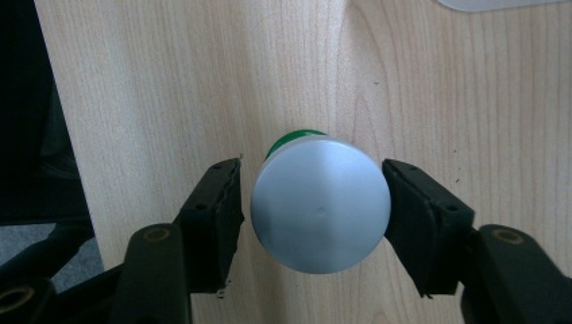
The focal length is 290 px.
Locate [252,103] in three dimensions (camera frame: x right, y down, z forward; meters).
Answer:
(-0.015, -0.026, 0.132)

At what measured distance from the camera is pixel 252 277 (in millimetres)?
147

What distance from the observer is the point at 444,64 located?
12.9 cm

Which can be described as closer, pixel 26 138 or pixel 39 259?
pixel 26 138

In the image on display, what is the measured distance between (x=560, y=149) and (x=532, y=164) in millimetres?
14

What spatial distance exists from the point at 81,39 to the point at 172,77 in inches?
1.65

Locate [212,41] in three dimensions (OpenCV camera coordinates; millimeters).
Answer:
(-32, -52, 127)

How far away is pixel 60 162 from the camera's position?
0.246m

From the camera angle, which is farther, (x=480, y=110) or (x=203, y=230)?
(x=480, y=110)

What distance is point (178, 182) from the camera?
0.139m

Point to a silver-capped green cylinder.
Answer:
(321, 204)

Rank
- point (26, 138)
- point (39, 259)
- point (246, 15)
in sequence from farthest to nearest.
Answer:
1. point (39, 259)
2. point (26, 138)
3. point (246, 15)

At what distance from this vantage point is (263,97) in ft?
0.431

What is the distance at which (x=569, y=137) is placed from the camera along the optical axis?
13.4cm

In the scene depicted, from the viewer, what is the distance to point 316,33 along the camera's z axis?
0.127 meters

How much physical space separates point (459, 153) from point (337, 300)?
0.093 m

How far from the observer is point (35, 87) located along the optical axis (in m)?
0.203

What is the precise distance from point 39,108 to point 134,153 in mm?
136
